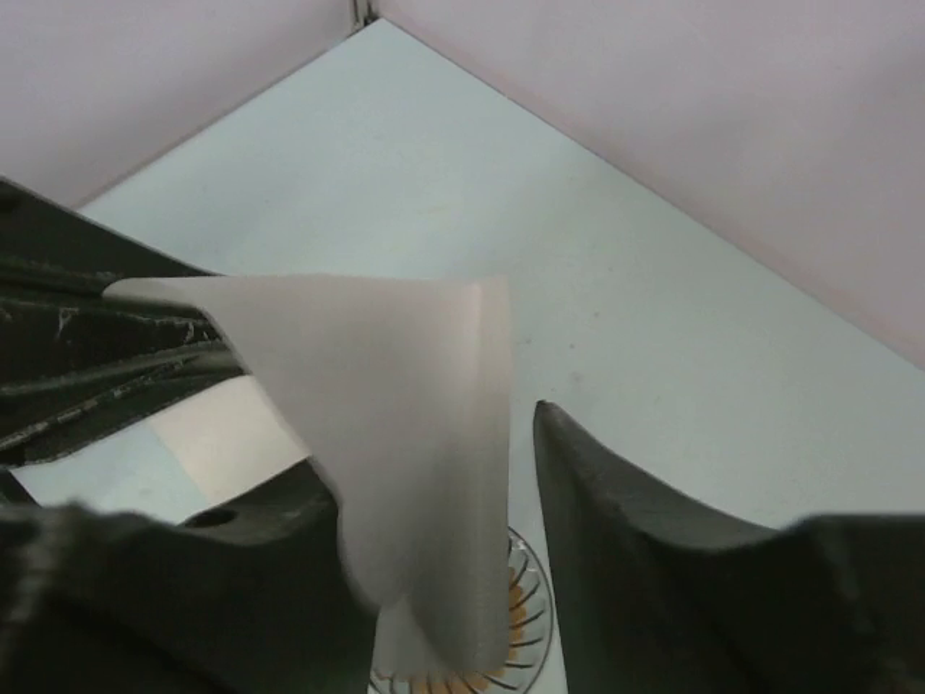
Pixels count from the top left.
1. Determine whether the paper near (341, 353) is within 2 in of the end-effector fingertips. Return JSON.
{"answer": true}
